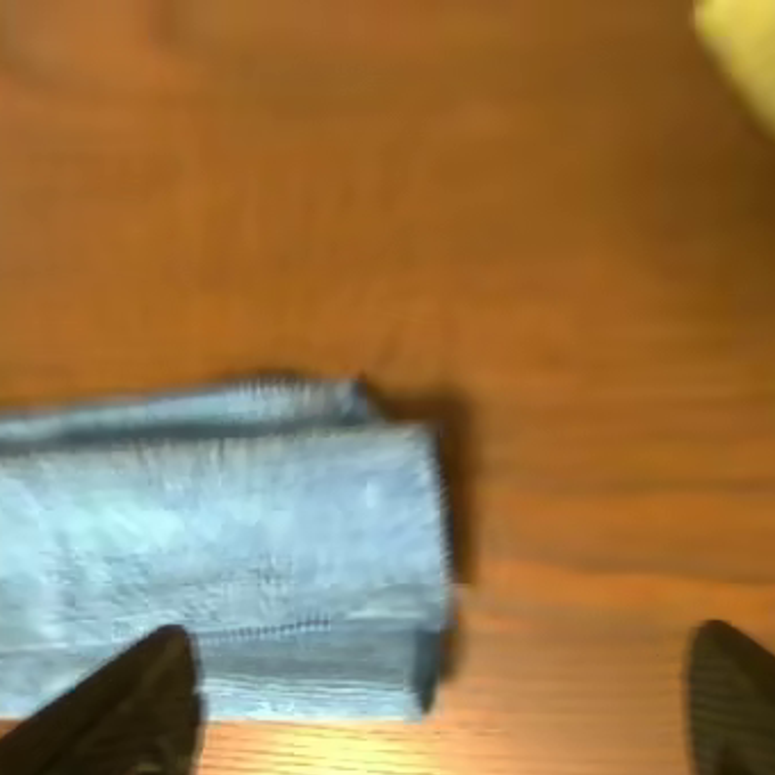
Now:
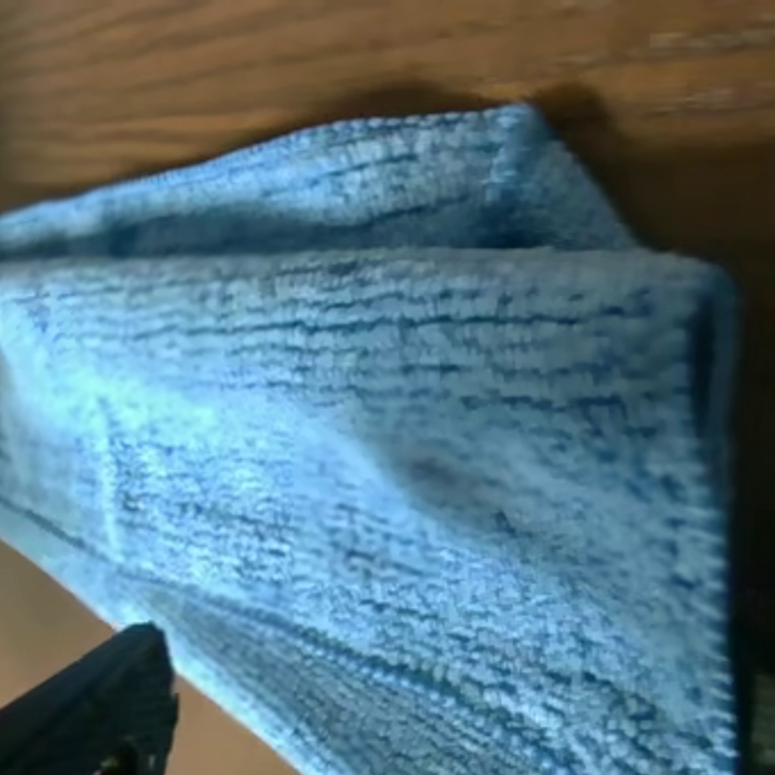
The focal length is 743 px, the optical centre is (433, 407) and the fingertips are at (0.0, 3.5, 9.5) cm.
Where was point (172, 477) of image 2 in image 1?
[119, 577]
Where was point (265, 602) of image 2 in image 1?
[204, 626]
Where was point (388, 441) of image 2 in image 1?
[304, 507]
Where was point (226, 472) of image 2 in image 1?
[173, 562]
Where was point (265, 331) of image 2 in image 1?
[252, 468]
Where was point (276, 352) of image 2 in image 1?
[258, 476]
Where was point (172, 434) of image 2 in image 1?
[130, 548]
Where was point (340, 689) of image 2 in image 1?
[260, 651]
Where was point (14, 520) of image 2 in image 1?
out of view
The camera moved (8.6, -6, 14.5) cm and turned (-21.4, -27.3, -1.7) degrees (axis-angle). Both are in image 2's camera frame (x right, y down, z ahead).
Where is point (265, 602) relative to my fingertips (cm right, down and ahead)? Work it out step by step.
Match in image 1: (204, 626)
Lens distortion: small
Without the rotation = (204, 626) rotated by (21.4, 27.3, 1.7) degrees = (570, 334)
Disparity in x = 570 - 265 = 305 px
Pixels from centre = 570 - 433 = 137 px
Depth = (focal length * move right - pixels from centre * move ahead) / disparity = (743 * 8.6 - 137 * 14.5) / 305 = (6389.8 - 1986.5) / 305 = 4403.3 / 305 = 14.4 cm
Right of the camera = (x - centre x) * depth / focal length = (265 - 433) * 14.4 / 743 = -3.3 cm
Down from the camera = (y - centre y) * depth / focal length = (602 - 407) * 14.4 / 743 = 3.8 cm
From the fingertips = (right, down, depth) - fingertips = (-3.3, 3.8, 14.4) - (0.0, 3.5, 9.5) = (-3.3, 0.3, 4.9) cm
Between the fingers? no
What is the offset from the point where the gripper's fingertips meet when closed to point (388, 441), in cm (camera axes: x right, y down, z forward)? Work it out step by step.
Match in image 1: (304, 507)
Lens distortion: small
Without the rotation = (304, 507) rotated by (21.4, 27.3, 1.7) degrees = (674, 220)
Disparity in x = 674 - 388 = 286 px
Pixels from centre = 674 - 433 = 241 px
Depth = (focal length * move right - pixels from centre * move ahead) / disparity = (743 * 8.6 - 241 * 14.5) / 286 = (6389.8 - 3494.5) / 286 = 2895.3 / 286 = 10.1 cm
Right of the camera = (x - centre x) * depth / focal length = (388 - 433) * 10.1 / 743 = -0.6 cm
Down from the camera = (y - centre y) * depth / focal length = (441 - 407) * 10.1 / 743 = 0.5 cm
From the fingertips = (right, down, depth) - fingertips = (-0.6, 0.5, 10.1) - (0.0, 3.5, 9.5) = (-0.6, -3.0, 0.6) cm
Between the fingers? no
